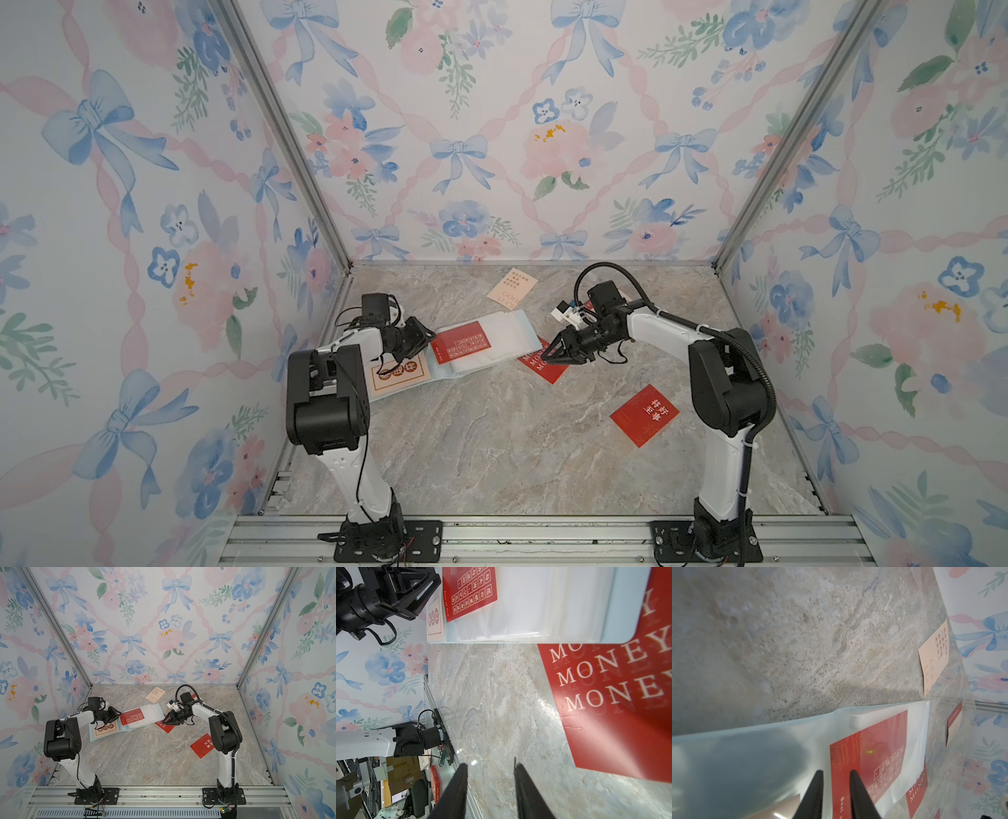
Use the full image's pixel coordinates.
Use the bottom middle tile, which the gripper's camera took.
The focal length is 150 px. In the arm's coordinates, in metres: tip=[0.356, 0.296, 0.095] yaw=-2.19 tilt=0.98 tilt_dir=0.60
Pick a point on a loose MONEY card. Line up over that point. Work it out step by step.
Loose MONEY card: at (623, 703)
Spot straight below the gripper: (564, 734)
Gap right in the image ≈ 0.040 m
Gap up in the image ≈ 0.039 m
Image right, in the arm's axes = (cos(yaw), sin(yaw)) = (cos(-2.19), sin(-2.19)) = (-0.580, -0.814)
Image up, in the arm's axes = (-sin(yaw), cos(yaw)) = (0.814, -0.580)
Move = gap right × image right + gap up × image up = 0.040 × (-0.580, -0.814) + 0.039 × (0.814, -0.580) = (0.009, -0.055) m
Goal = tip + move = (0.356, 0.296) + (0.009, -0.055) = (0.365, 0.241) m
Length of the move = √(0.009² + (-0.055)²) = 0.056 m
Lined up to begin with (within 0.02 m)? 0.056 ≥ 0.02, so no
